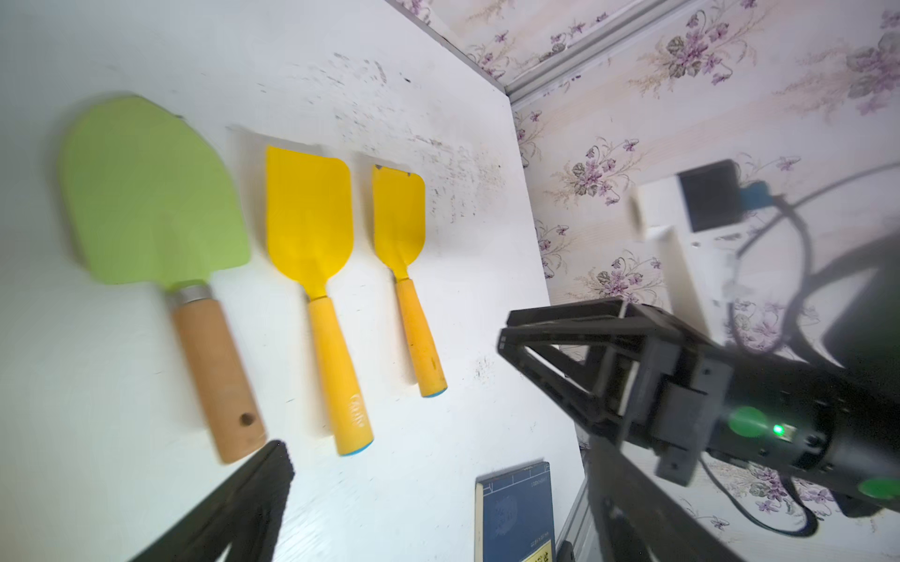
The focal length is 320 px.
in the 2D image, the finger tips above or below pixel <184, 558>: above
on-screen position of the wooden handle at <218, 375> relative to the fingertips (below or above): above
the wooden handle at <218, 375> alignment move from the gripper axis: left 12 cm, down 3 cm
